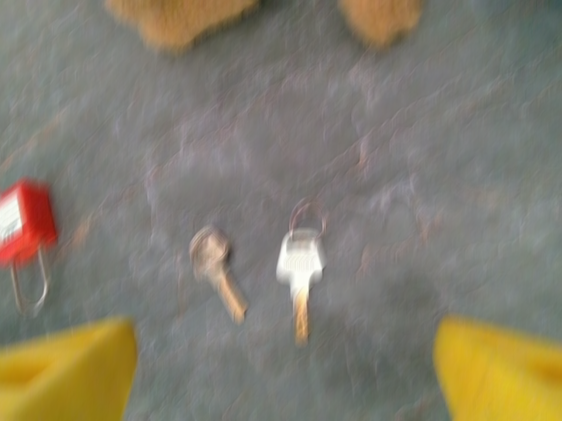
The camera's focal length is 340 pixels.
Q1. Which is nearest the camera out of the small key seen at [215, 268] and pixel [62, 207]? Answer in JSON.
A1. {"value": "small key seen at [215, 268]"}

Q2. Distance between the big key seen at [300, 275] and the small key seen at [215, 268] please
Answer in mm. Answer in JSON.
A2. {"value_mm": 49}

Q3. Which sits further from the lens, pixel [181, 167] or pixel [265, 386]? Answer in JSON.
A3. {"value": "pixel [181, 167]"}

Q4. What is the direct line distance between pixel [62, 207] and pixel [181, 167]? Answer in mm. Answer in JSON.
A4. {"value_mm": 102}

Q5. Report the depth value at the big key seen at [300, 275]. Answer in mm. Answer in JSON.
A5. {"value_mm": 175}

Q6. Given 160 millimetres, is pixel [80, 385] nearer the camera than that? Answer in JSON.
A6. {"value": true}

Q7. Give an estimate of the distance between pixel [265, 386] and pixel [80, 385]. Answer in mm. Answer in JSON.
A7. {"value_mm": 119}

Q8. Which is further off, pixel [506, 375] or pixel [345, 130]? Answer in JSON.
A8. {"value": "pixel [345, 130]"}

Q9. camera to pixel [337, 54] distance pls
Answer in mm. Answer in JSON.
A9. {"value_mm": 200}

